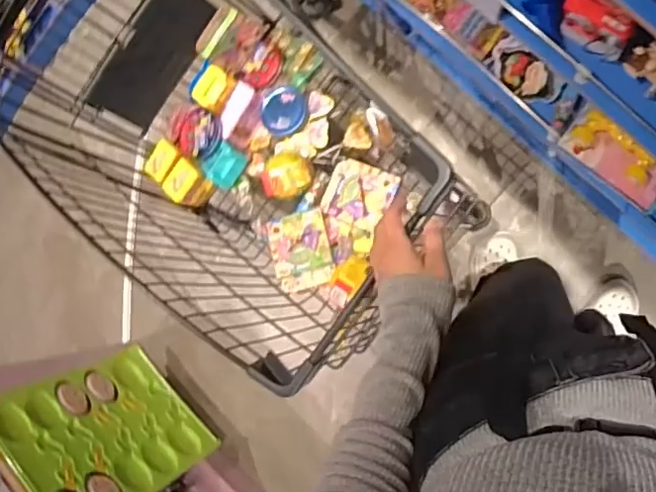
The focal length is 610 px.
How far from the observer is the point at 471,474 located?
0.285m

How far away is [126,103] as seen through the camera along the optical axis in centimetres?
104.4

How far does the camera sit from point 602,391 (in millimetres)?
407

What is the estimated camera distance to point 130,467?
1.259 metres

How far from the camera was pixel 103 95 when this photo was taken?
1.011 metres

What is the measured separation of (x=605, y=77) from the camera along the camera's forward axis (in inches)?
28.11

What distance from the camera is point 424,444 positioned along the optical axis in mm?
481

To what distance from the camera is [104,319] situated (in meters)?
1.779

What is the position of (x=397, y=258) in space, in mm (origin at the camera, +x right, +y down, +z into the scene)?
(66, 12, 581)

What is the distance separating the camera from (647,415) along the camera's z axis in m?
0.380
